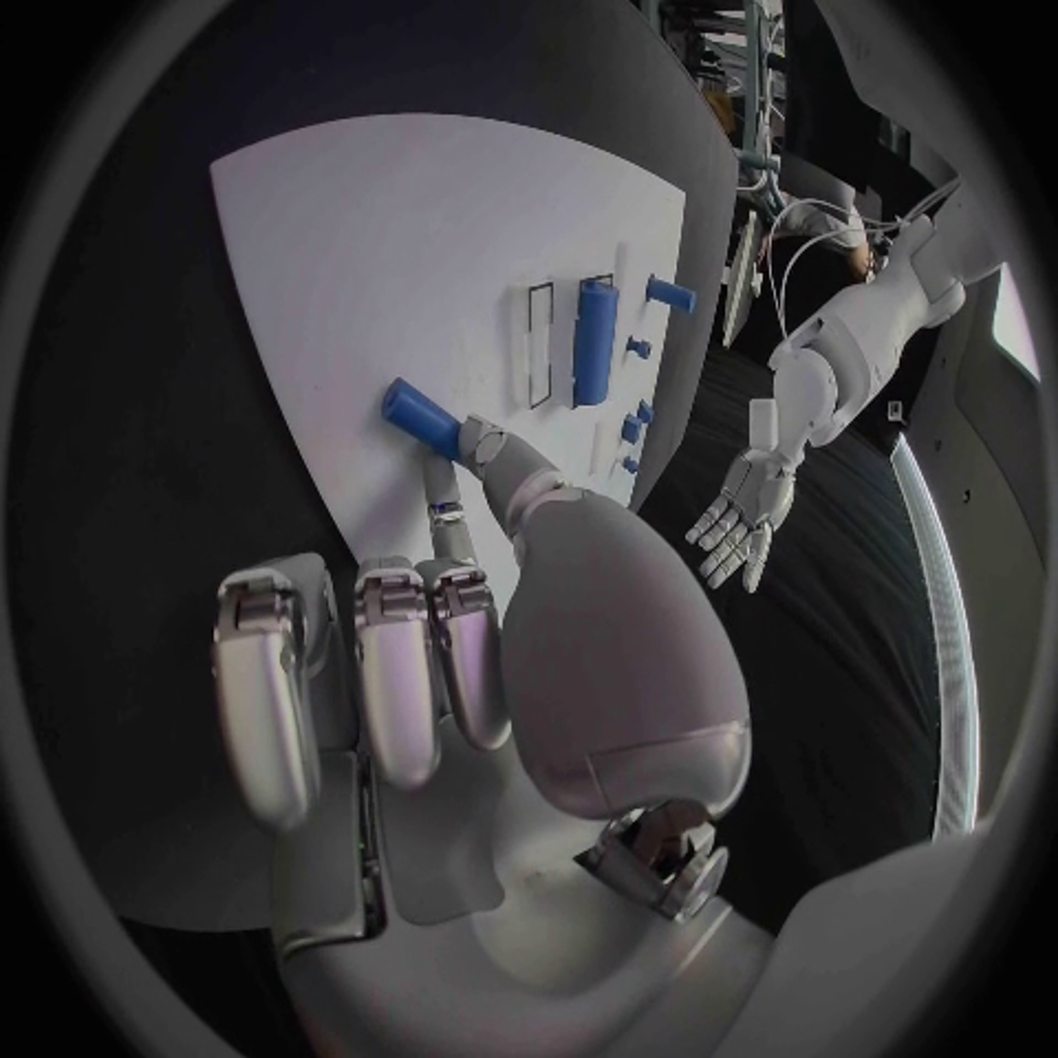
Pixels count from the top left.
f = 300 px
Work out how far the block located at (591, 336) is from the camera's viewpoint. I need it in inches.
Roughly 6.3 in.
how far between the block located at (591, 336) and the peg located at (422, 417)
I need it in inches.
Roughly 4.3 in.
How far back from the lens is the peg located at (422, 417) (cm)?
Roughly 11.8 cm.
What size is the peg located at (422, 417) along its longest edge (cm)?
Roughly 3.9 cm.
